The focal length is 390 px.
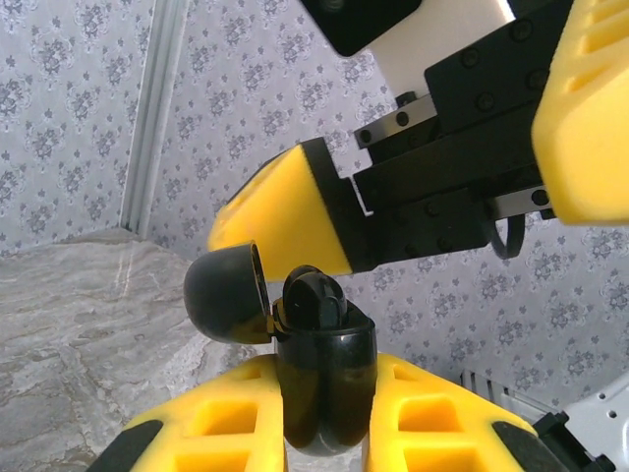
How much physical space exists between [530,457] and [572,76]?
5.6 cm

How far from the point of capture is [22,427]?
1.151 feet

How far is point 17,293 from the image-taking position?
50.8 cm

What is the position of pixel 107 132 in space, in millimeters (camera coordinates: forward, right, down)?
(697, -386, -190)

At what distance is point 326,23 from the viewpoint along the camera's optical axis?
0.481 feet

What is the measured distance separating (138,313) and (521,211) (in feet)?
1.773

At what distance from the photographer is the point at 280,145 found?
27.90 inches

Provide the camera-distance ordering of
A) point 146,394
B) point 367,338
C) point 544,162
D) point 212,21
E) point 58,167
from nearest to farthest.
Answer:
point 544,162 < point 367,338 < point 146,394 < point 58,167 < point 212,21

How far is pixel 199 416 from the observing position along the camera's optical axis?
2.55 inches

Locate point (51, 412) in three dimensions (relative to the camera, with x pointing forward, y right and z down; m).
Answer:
(0.372, -0.261, 0.171)

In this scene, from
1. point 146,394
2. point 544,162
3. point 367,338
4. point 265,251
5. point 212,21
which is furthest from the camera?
point 212,21

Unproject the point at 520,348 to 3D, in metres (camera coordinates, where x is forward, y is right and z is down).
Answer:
(0.653, 0.343, 0.191)

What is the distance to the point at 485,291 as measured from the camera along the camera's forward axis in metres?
0.651

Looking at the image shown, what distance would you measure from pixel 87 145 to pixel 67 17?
19.9 cm

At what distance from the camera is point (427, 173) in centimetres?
15.0

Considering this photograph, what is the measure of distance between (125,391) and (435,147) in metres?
0.430

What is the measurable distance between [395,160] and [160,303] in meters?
0.526

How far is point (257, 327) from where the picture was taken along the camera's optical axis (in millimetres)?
76

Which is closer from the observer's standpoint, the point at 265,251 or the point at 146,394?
the point at 265,251

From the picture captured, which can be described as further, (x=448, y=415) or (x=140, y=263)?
(x=140, y=263)

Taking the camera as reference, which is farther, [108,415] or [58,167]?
[58,167]

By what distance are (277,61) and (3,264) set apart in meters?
0.534

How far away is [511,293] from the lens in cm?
63.9
